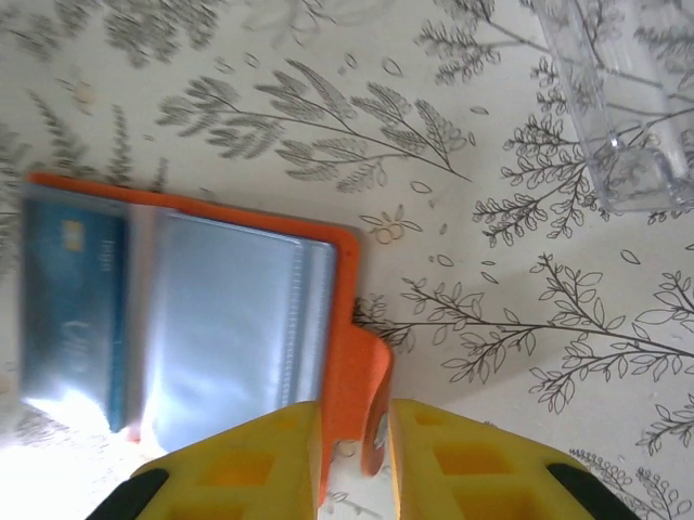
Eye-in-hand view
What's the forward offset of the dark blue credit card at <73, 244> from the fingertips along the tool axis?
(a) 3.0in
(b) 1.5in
(a) 3.0in
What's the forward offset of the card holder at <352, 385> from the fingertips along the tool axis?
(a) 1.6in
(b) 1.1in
(a) 1.6in
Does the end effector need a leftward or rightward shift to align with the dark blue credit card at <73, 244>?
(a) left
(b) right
(a) left
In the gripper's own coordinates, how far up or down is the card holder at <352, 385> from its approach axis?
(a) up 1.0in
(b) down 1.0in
(b) down 1.0in
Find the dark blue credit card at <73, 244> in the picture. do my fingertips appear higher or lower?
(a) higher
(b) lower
(b) lower
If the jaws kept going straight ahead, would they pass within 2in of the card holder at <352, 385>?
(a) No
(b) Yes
(b) Yes
